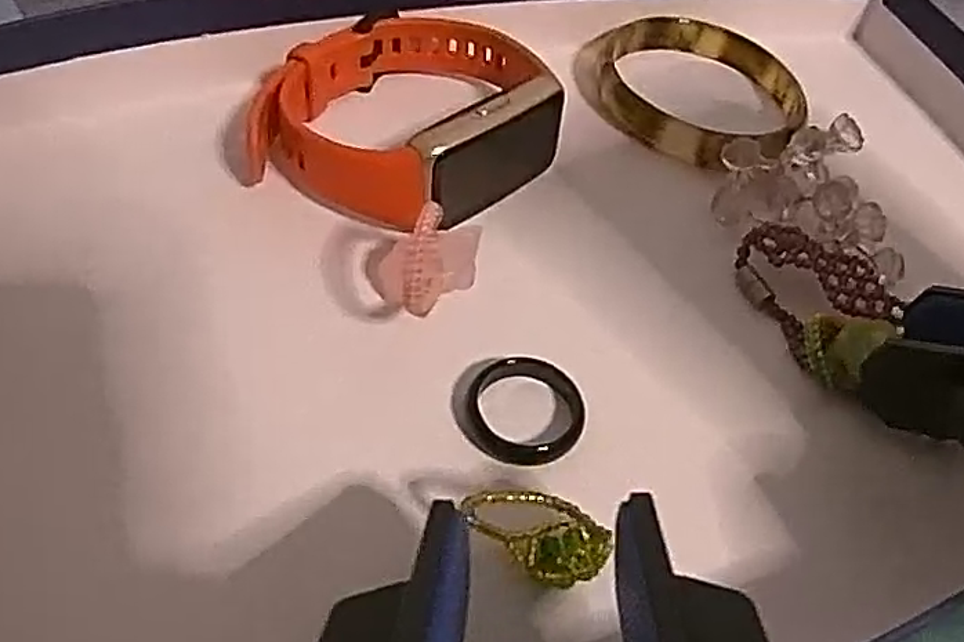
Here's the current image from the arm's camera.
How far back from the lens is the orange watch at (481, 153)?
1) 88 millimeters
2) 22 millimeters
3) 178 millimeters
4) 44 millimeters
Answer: 3
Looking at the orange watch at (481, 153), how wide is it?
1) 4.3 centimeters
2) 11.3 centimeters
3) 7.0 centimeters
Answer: 3
